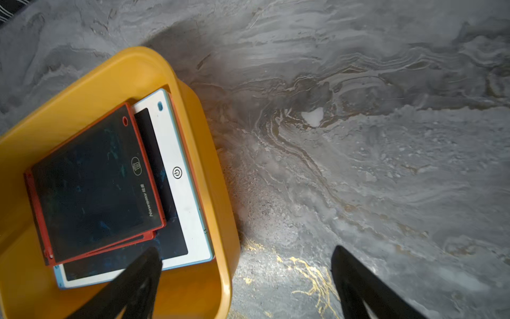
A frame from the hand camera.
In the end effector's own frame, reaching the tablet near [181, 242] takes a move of 7.4 cm left, 7.7 cm down and 7.3 cm forward.
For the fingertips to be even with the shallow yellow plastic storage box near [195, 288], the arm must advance 5.1 cm.
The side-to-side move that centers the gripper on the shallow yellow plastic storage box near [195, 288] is 5.8 cm left.
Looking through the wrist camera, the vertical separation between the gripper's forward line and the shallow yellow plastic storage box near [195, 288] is 11.8 cm down.
